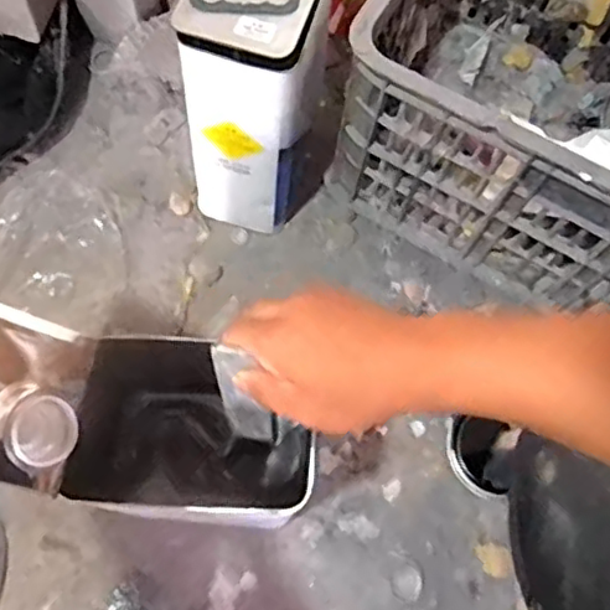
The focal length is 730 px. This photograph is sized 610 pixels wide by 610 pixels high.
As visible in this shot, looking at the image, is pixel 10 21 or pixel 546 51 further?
pixel 546 51

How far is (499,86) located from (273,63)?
1.423 feet

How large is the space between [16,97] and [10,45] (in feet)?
0.233

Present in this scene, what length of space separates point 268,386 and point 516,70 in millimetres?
628

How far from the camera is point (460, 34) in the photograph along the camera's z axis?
2.956ft

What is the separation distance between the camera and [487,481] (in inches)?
30.43

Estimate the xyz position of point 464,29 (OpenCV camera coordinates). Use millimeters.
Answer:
(204, -355, 899)

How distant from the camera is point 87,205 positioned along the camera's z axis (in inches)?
33.41

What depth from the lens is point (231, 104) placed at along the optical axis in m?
0.616

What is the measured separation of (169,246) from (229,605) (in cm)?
37.1

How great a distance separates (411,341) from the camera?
0.400m

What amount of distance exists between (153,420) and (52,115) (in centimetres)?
41.1

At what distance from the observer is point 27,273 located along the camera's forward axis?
0.812 metres

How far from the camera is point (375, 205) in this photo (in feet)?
2.705

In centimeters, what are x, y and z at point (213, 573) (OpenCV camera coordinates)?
(-8.7, 24.6, 72.5)

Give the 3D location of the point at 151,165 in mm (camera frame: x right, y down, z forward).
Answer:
(-188, -173, 872)

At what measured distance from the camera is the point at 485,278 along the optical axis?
817mm

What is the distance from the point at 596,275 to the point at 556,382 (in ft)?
1.264

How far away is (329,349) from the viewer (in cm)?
40.1
